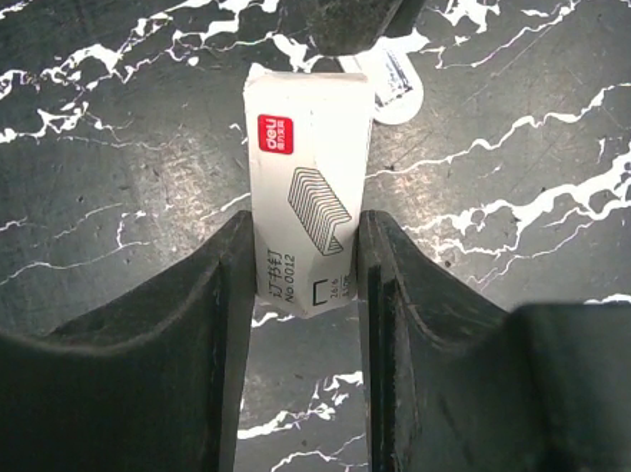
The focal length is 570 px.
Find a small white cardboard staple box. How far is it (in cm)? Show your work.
Pixel: (306, 120)
Opposite edges: (251, 189), (361, 198)
Size in pixels = √((361 − 251)² + (198 − 189)²) = 110 px
Physical size ≈ 2.5 cm
Depth = focal length × physical size ÷ size in pixels = 570 × 2.5 ÷ 110 = 13.0 cm
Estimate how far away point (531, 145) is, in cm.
25.9
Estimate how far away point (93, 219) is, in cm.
25.4
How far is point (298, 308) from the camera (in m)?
0.14
